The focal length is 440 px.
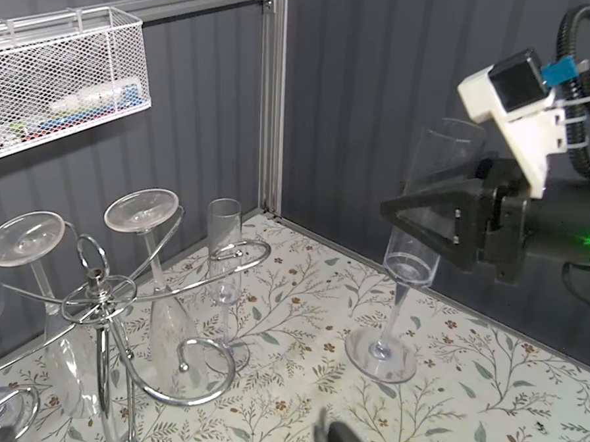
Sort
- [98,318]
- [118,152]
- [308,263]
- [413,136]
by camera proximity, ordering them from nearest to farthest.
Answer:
1. [98,318]
2. [118,152]
3. [413,136]
4. [308,263]

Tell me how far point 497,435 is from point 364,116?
49.7 cm

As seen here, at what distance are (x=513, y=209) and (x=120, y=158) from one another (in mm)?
569

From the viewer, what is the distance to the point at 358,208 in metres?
0.97

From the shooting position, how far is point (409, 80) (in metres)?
0.80

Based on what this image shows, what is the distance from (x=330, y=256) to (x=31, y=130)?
0.61 m

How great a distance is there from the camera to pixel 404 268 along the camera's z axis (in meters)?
0.46

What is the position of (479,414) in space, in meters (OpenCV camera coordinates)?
(0.219, 0.229, 0.668)

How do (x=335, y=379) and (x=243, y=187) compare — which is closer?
(x=335, y=379)

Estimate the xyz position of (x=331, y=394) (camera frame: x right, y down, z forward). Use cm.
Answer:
(4.1, 22.2, 66.2)

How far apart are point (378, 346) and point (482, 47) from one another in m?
0.44

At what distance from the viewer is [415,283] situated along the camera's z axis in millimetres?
464

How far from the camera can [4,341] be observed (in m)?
0.65

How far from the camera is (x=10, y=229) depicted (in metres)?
0.34

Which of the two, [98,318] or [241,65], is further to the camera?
[241,65]

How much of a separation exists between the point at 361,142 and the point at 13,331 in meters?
0.70

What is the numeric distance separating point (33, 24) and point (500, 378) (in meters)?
0.78

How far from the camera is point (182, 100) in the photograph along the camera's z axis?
78.4 centimetres

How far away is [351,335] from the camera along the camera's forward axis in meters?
0.76

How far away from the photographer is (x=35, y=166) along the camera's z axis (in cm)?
59.0

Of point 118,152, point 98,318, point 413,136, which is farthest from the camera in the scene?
point 413,136

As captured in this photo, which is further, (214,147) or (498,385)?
(214,147)

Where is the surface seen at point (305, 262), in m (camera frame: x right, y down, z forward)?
(0.010, 0.074, 0.894)
